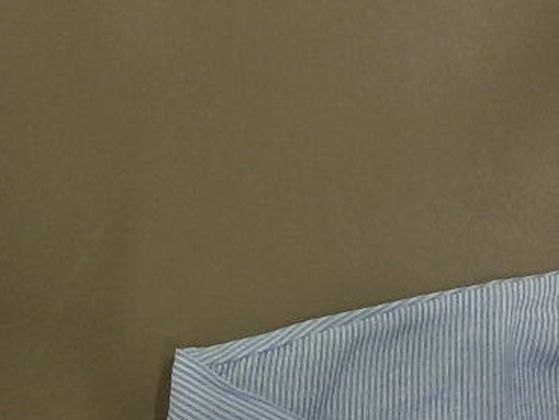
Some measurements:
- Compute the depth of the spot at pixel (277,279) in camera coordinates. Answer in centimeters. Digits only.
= 29.8
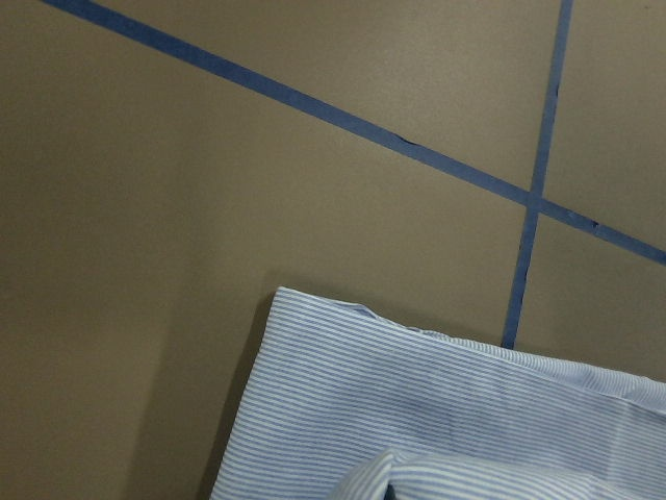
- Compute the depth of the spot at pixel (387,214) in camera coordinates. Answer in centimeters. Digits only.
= 27.0
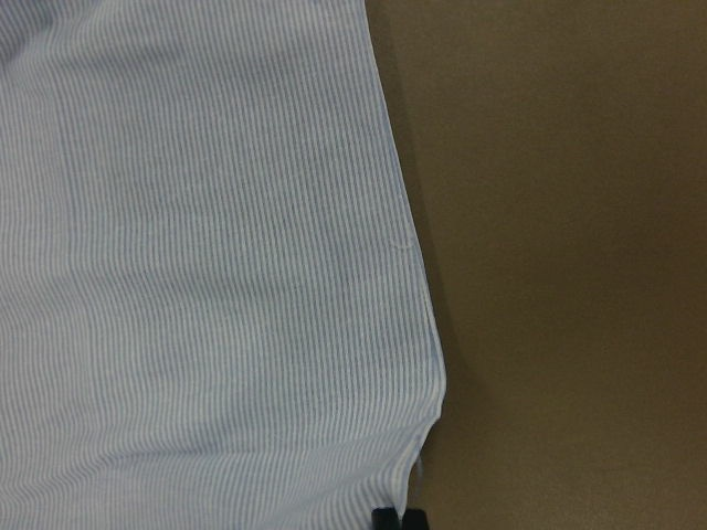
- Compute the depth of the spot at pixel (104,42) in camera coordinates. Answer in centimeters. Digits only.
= 22.8
